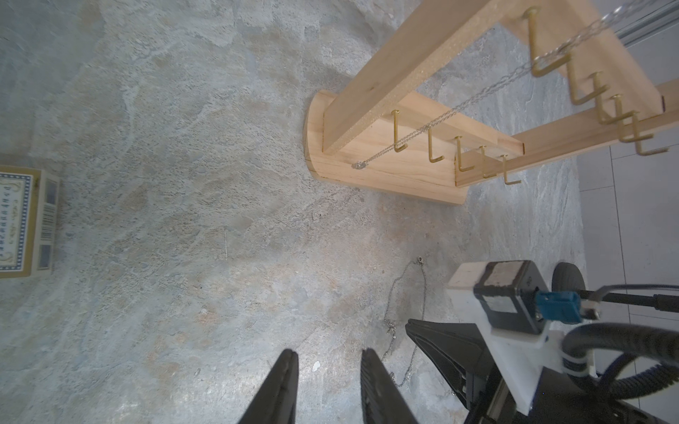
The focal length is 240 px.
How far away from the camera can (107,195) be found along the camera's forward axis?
16.3 centimetres

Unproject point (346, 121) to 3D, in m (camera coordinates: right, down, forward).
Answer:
(0.014, -0.078, 0.197)

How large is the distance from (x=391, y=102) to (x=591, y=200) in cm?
69.0

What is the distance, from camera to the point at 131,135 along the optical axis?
6.78 inches

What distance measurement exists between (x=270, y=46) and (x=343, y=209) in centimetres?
16.6

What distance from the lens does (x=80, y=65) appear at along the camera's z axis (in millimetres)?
162

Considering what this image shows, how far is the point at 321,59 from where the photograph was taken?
25.6 cm

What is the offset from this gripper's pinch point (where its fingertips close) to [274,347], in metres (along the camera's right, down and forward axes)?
(-0.048, 0.051, 0.109)

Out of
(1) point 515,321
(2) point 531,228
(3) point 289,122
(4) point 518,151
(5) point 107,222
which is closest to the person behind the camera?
(1) point 515,321

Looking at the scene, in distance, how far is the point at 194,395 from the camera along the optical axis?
17.5 centimetres

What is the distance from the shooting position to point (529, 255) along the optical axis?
1.390ft

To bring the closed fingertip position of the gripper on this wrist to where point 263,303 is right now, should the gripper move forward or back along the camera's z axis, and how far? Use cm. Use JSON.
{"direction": "forward", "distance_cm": 10.9}

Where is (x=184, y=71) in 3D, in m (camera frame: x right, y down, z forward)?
(-0.118, -0.115, 0.193)

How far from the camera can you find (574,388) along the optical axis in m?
0.155

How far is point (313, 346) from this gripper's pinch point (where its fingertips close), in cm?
13.8

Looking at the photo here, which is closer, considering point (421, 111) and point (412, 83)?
point (412, 83)

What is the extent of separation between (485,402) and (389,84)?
0.723ft

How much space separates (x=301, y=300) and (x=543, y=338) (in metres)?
0.171

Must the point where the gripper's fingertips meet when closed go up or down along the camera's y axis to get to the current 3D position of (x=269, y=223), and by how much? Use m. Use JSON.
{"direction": "up", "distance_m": 0.049}

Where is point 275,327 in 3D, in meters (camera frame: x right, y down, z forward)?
(-0.047, 0.086, 0.206)

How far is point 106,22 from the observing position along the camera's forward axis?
0.171m

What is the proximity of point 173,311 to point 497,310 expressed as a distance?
21.9 centimetres

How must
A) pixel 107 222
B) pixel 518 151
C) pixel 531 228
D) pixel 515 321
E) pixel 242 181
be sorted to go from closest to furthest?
pixel 515 321, pixel 107 222, pixel 242 181, pixel 518 151, pixel 531 228

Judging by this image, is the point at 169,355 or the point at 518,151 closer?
the point at 169,355

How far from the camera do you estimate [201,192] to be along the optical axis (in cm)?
19.0

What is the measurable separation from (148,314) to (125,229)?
0.058 metres

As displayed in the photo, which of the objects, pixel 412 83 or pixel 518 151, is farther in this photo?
pixel 518 151
